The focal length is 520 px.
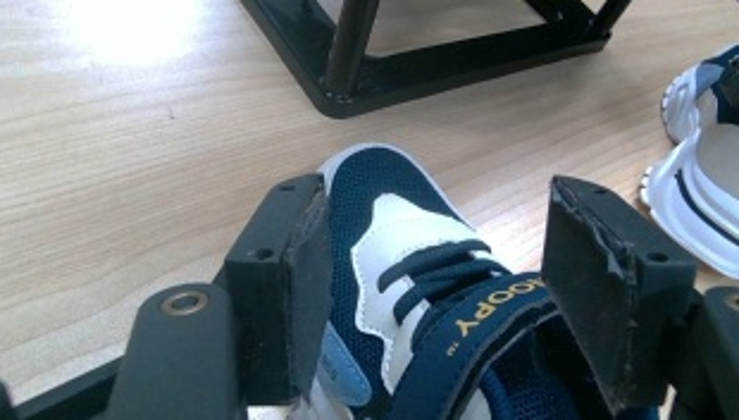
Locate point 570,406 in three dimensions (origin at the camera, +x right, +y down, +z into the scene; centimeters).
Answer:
(6.3, 6.1, 15.5)

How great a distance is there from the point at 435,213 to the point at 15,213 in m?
0.17

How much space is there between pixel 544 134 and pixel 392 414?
24.3 centimetres

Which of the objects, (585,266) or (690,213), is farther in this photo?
(690,213)

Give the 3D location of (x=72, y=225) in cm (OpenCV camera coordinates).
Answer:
(-11.9, 0.6, 21.4)

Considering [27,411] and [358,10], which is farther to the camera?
[358,10]

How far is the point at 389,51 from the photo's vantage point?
331 millimetres

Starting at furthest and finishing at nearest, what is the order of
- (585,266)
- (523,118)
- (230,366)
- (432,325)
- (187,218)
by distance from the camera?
(523,118) → (187,218) → (432,325) → (585,266) → (230,366)

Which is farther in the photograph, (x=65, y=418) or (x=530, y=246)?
(x=530, y=246)

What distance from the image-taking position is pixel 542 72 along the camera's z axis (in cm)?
36.5

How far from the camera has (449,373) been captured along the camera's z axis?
0.12m

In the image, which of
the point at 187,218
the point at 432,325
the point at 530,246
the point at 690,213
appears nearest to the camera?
the point at 432,325

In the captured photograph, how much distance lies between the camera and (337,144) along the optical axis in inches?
10.85

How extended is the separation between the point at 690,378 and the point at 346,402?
10.7cm

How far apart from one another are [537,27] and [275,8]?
192 millimetres

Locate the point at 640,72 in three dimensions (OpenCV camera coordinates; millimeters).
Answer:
(218, -111, 404)

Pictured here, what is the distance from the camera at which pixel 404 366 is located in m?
0.15

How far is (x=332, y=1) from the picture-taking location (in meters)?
0.34

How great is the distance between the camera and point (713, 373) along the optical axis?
61mm

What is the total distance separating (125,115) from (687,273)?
9.71 inches

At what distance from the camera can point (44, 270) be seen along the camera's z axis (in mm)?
201

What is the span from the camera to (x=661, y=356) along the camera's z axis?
7.6cm

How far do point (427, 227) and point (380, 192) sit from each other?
2.5 cm
